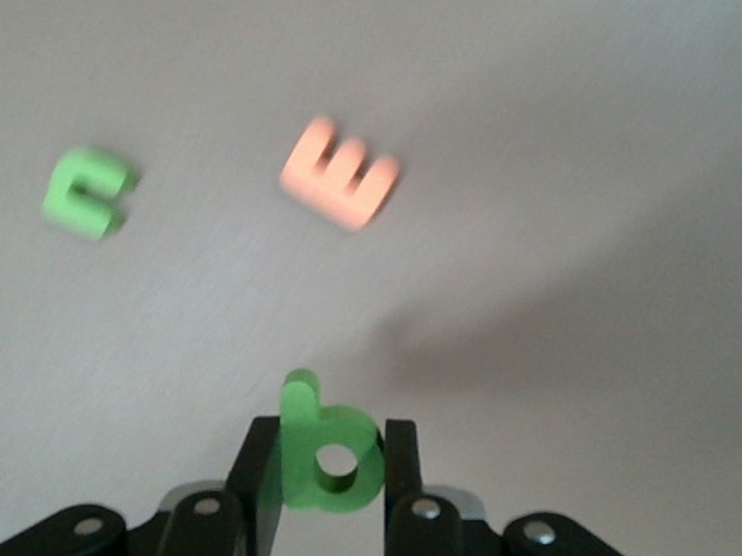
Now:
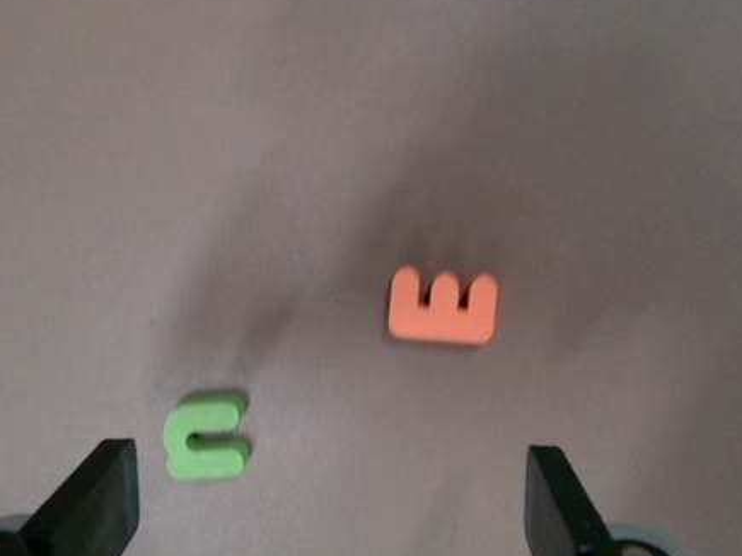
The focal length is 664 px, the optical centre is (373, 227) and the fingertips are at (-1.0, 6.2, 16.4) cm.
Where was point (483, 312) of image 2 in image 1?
[368, 202]
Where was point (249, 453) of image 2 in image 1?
[119, 225]
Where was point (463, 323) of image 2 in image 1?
[345, 204]
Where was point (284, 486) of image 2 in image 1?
[133, 268]
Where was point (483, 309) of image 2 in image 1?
[369, 198]
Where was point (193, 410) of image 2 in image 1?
[88, 161]
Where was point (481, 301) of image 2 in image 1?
[372, 187]
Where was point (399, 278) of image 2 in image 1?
[314, 127]
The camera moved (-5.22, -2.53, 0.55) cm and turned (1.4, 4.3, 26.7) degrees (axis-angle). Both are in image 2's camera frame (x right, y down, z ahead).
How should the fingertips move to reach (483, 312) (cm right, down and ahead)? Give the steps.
Match in image 1: (368, 202)
Lens distortion: small
Corrected for the turn = (368, 202) rotated by (-1.4, -4.3, -26.7) degrees = (313, 234)
Parallax in x = 313 − 483 = -170 px
Pixels from centre = 313 − 373 = -60 px
Depth = (focal length × move right − pixels from centre × move ahead) ÷ parallax = (664 × (-5.22) − (-60) × 0.55) ÷ (-170) = (-3466.08 − (-33)) ÷ (-170) = -3433.08 ÷ (-170) = 20.2 cm
Right of the camera = (x − centre x) × depth ÷ focal length = (483 − 373) × 20.2 ÷ 664 = 3.3 cm
Down from the camera = (y − centre y) × depth ÷ focal length = (312 − 227) × 20.2 ÷ 664 = 2.6 cm
From the fingertips = (right, down, depth) − fingertips = (3.3, 2.6, 20.2) − (-1.0, 6.2, 16.4) = (4.3, -3.6, 3.8) cm
Between the fingers? no
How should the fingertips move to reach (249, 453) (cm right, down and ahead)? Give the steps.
Match in image 1: (119, 225)
Lens distortion: small
Corrected for the turn = (119, 225) rotated by (-1.4, -4.3, -26.7) degrees = (92, 371)
Parallax in x = 92 − 249 = -157 px
Pixels from centre = 92 − 373 = -281 px
Depth = (focal length × move right − pixels from centre × move ahead) ÷ parallax = (664 × (-5.22) − (-281) × 0.55) ÷ (-157) = (-3466.08 − (-154.55)) ÷ (-157) = -3311.53 ÷ (-157) = 21.1 cm
Right of the camera = (x − centre x) × depth ÷ focal length = (249 − 373) × 21.1 ÷ 664 = -3.9 cm
Down from the camera = (y − centre y) × depth ÷ focal length = (453 − 227) × 21.1 ÷ 664 = 7.2 cm
From the fingertips = (right, down, depth) − fingertips = (-3.9, 7.2, 21.1) − (-1.0, 6.2, 16.4) = (-2.9, 1.0, 4.7) cm
Between the fingers? no
